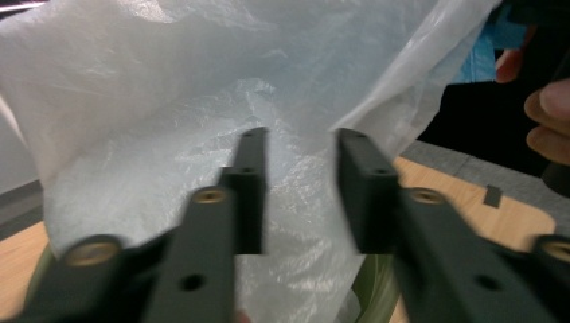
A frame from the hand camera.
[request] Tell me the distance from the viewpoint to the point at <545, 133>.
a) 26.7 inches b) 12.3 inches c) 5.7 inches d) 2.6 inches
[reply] c)
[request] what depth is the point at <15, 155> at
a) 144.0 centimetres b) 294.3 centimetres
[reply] a)
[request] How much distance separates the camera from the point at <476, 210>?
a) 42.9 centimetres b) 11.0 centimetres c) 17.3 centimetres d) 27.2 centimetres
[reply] a)
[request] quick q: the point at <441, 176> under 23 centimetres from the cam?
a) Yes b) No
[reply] b)
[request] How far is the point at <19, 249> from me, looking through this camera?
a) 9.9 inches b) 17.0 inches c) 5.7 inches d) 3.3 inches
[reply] b)
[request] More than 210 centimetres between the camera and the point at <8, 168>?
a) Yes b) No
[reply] b)
